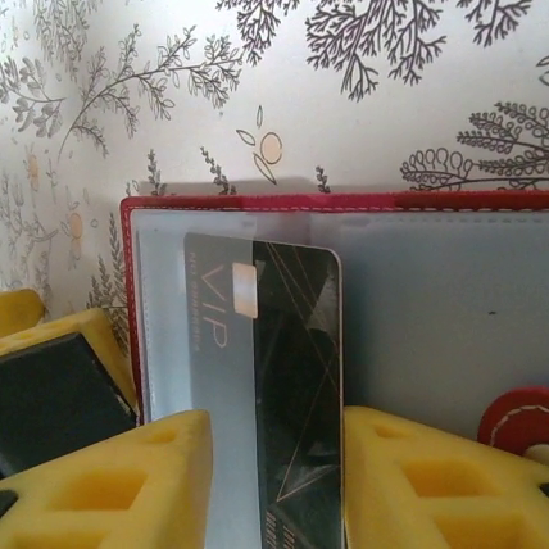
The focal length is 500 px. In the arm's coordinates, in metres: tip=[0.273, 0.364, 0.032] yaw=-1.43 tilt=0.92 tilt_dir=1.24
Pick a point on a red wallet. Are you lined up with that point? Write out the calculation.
Red wallet: at (498, 305)
Spot straight below the gripper: (318, 414)
Error right in the picture ~ 0.034 m
Error up in the picture ~ 0.026 m
Picture right, in the arm's axes = (cos(yaw), sin(yaw)) = (cos(-1.43), sin(-1.43)) = (0.140, -0.990)
Picture up, in the arm's axes = (-sin(yaw), cos(yaw)) = (0.990, 0.140)
Move = error right * picture right + error up * picture up = 0.034 * (0.140, -0.990) + 0.026 * (0.990, 0.140) = (0.030, -0.030) m
Target = tip + move = (0.273, 0.364) + (0.030, -0.030) = (0.303, 0.334) m
Length of the move = sqrt(0.030**2 + (-0.030)**2) = 0.042 m
Lined up (within 0.02 m)? 0.042 >= 0.02, so no
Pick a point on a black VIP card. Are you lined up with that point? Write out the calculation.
Black VIP card: at (286, 370)
Spot straight below the gripper: (318, 414)
Error right in the picture ~ -0.009 m
Error up in the picture ~ 0.007 m
Picture right, in the arm's axes = (cos(yaw), sin(yaw)) = (cos(-1.43), sin(-1.43)) = (0.140, -0.990)
Picture up, in the arm's axes = (-sin(yaw), cos(yaw)) = (0.990, 0.140)
Move = error right * picture right + error up * picture up = -0.009 * (0.140, -0.990) + 0.007 * (0.990, 0.140) = (0.006, 0.010) m
Target = tip + move = (0.273, 0.364) + (0.006, 0.010) = (0.279, 0.374) m
Length of the move = sqrt(0.006**2 + 0.010**2) = 0.012 m
Lined up (within 0.02 m)? 0.012 < 0.02, so yes
